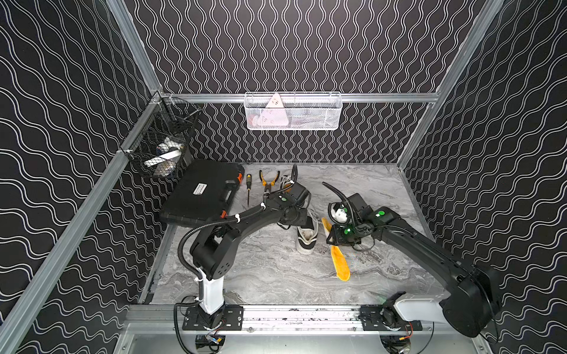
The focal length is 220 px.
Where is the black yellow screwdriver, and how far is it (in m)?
(249, 176), 1.135 m
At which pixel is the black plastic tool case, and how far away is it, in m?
(201, 196), 1.020 m
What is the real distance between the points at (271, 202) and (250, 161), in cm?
66.0
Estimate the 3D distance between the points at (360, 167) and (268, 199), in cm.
74.6
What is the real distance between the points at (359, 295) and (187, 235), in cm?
66.1
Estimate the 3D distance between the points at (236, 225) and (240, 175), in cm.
59.5
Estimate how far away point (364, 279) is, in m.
0.848
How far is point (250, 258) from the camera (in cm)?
89.6
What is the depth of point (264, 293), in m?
0.814
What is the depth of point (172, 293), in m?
0.814
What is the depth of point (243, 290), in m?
0.823
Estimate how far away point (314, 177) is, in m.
1.168
